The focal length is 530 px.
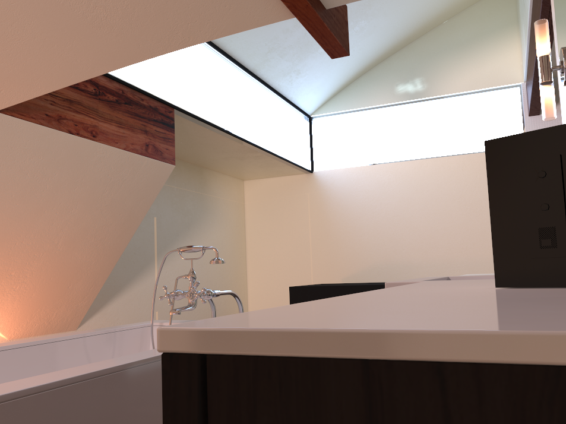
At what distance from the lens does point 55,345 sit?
2.03m

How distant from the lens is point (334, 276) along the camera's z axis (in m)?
5.26

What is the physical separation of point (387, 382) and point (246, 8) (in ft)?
7.65

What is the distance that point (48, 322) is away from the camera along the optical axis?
3.13 m

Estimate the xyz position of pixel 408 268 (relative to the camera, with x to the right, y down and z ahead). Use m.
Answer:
(1.20, 0.53, 4.98)

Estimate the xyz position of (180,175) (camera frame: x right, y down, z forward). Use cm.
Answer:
(-91, -32, 467)

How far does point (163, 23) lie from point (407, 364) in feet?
7.25

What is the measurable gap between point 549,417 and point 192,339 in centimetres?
14

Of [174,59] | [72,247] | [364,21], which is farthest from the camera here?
[364,21]

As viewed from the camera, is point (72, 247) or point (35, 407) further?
point (72, 247)

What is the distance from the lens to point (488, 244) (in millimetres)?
4715

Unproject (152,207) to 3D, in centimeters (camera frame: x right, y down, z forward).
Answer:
(-105, -3, 426)

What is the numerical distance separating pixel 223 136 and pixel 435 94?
2.29 meters

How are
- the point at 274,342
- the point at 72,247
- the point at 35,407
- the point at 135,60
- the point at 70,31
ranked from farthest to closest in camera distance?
1. the point at 72,247
2. the point at 135,60
3. the point at 70,31
4. the point at 35,407
5. the point at 274,342

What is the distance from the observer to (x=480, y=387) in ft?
0.61

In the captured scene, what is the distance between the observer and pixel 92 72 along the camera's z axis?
221 cm

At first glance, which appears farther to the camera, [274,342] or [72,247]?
[72,247]

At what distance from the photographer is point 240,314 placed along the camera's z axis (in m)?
0.31

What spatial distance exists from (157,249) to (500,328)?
13.9 ft

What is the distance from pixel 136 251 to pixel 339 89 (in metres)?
2.71

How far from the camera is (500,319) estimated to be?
22 centimetres

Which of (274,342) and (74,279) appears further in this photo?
(74,279)

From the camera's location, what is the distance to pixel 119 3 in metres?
1.99
